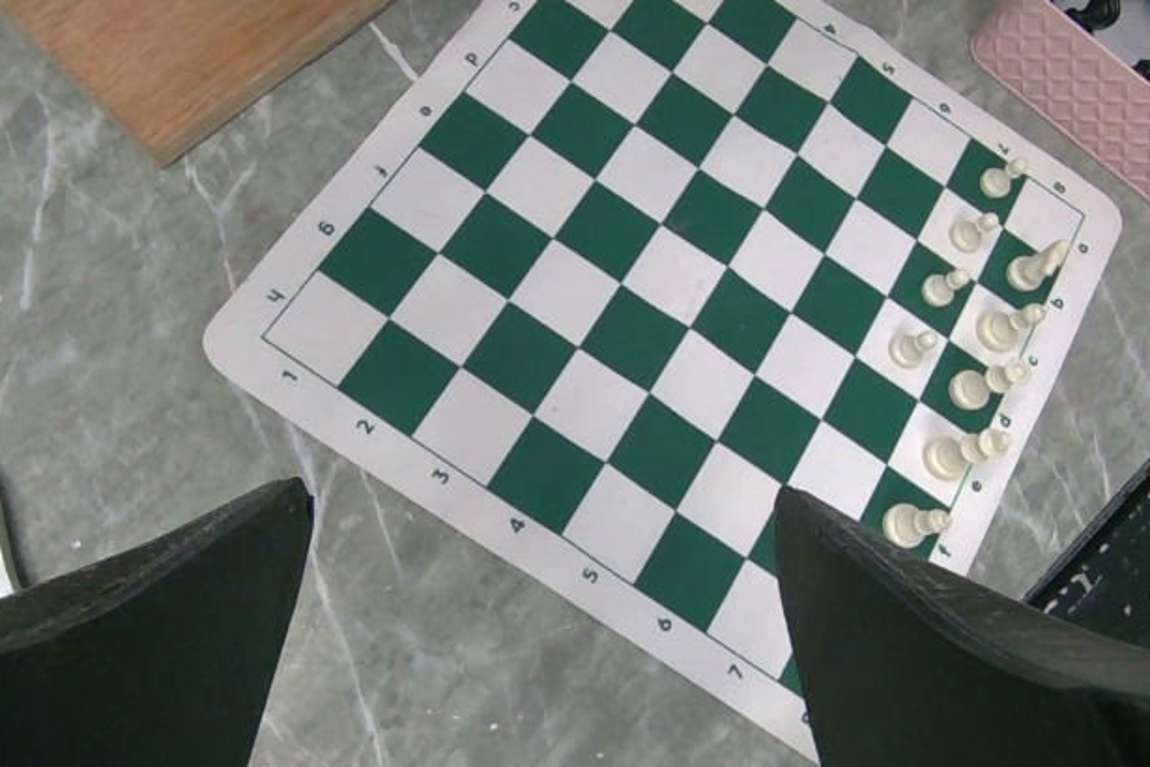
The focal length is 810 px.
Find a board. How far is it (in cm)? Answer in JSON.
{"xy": [571, 311], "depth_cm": 36.0}
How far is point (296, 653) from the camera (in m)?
0.31
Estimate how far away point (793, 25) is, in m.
0.42
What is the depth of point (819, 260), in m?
0.39
